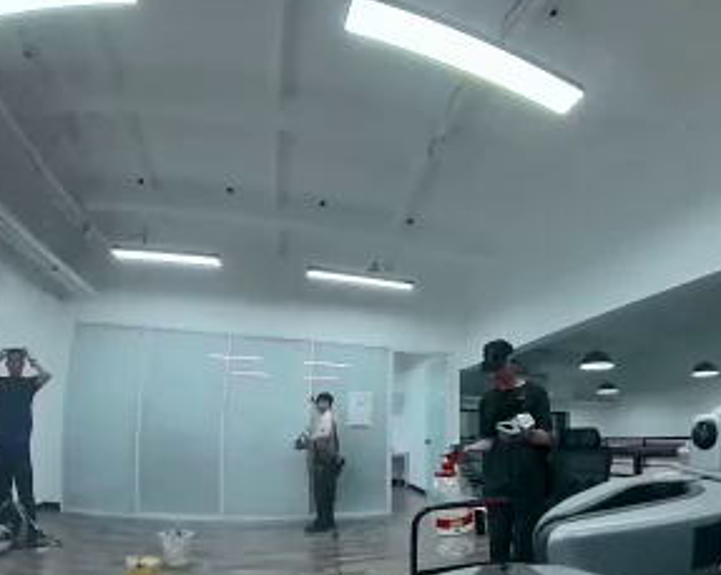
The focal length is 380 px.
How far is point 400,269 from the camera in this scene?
19.781 feet

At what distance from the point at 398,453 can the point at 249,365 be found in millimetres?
3042

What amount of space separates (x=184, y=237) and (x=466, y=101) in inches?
162.68

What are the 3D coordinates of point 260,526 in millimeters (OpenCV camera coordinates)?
(-1429, 2842, 4327)

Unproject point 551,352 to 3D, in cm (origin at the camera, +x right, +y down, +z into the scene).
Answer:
(303.0, 97.9, 555.1)

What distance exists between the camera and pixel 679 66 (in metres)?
2.12

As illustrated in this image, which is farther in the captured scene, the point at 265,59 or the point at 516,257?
the point at 516,257

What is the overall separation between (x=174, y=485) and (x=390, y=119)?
493.4 cm

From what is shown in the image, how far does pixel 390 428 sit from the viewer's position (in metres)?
5.33

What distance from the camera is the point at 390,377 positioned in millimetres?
5600

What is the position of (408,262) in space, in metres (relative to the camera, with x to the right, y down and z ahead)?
(0.691, -0.385, 5.793)

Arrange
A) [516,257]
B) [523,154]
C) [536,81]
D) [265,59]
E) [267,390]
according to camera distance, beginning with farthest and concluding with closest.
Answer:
1. [267,390]
2. [516,257]
3. [523,154]
4. [265,59]
5. [536,81]

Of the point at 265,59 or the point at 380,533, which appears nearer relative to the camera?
the point at 265,59

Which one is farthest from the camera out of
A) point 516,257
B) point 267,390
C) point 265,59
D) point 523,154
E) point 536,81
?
point 267,390

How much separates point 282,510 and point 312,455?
3.132 feet

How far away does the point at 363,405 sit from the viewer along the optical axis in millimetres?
5385

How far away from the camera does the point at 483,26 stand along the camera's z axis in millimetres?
2546

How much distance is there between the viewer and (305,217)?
16.293 feet

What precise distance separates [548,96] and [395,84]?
1.71 meters

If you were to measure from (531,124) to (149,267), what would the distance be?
5.18 metres

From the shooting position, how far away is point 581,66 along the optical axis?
256.2 cm

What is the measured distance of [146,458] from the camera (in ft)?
15.39

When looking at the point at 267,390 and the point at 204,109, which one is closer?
the point at 204,109
